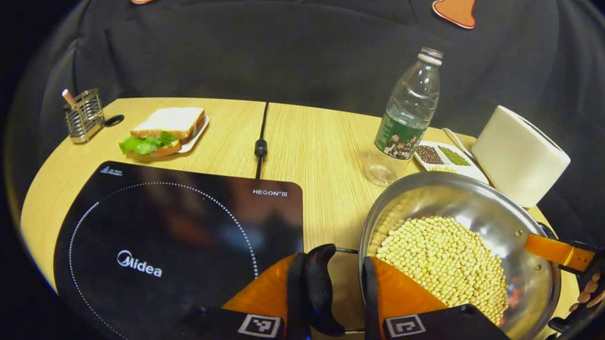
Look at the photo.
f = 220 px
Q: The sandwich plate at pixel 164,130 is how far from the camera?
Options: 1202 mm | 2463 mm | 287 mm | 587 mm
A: 287 mm
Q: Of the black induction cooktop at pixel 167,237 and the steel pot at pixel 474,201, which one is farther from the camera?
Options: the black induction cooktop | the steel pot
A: the steel pot
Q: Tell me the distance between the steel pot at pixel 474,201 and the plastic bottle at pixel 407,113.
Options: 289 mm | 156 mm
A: 156 mm
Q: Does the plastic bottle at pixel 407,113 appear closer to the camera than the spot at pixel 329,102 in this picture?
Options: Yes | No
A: Yes
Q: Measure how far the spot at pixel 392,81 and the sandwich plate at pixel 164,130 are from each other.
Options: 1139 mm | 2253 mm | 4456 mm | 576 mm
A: 576 mm
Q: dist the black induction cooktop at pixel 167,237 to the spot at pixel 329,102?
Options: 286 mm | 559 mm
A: 559 mm
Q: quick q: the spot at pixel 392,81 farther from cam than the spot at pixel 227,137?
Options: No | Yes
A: Yes
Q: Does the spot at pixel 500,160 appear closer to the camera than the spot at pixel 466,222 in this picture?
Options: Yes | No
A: No
